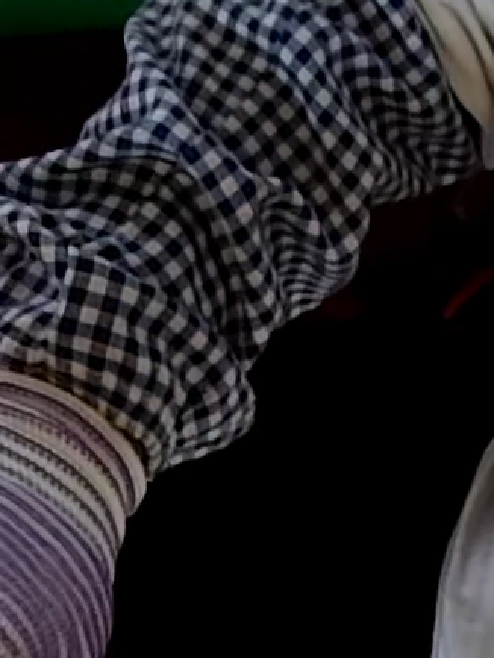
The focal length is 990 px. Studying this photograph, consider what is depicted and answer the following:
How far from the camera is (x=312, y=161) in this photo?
11.09 inches

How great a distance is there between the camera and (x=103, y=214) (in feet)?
0.864

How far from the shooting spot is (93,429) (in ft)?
0.782

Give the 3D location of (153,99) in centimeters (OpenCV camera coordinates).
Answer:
(-2.5, -6.1, 25.9)

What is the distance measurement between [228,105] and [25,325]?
0.089 m

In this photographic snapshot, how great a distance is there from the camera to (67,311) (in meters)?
0.229

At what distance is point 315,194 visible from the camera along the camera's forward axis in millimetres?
284

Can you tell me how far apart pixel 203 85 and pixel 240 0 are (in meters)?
0.030

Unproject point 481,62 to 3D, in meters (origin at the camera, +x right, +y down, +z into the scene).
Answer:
(0.072, -0.083, 0.307)

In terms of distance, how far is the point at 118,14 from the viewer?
0.544 metres

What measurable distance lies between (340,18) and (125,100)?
70mm

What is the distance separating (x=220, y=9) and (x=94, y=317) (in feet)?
0.357

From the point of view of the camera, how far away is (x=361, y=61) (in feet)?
0.922

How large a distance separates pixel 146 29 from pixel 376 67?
73 mm

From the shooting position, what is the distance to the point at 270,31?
0.903 feet

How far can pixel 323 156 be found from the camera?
0.909ft

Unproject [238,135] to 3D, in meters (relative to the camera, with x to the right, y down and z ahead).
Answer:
(-0.002, -0.054, 0.275)
